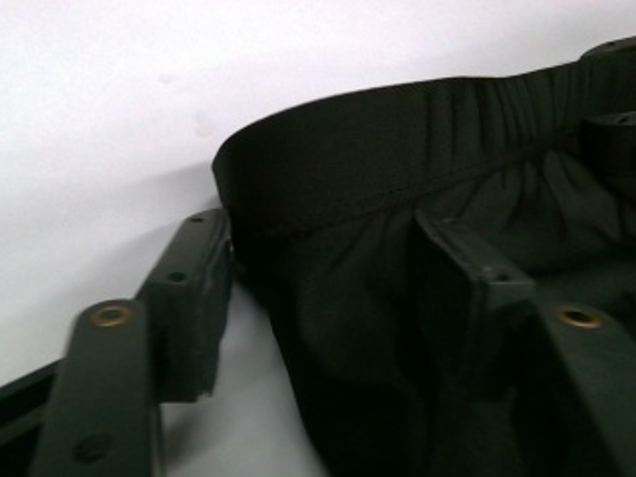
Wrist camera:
Operator: Give me the range from the camera to pixel (x=52, y=138). Report lengths in inches.
Robot: ~4.3 inches
Operator: between pixel (x=420, y=322) and pixel (x=167, y=340) which is further from camera
Robot: pixel (x=420, y=322)
Operator: How far back from the lens is pixel (x=394, y=446) (inches)?
Robot: ~3.7 inches
Operator: What's the range from the camera to pixel (x=299, y=251) (inches)?
Robot: ~4.0 inches
Operator: How far is pixel (x=211, y=263) from where the picture was taken (inches)?
Robot: ~3.1 inches
Operator: Can you tell how far pixel (x=10, y=328) is from the camera (inches)?
Robot: ~3.4 inches
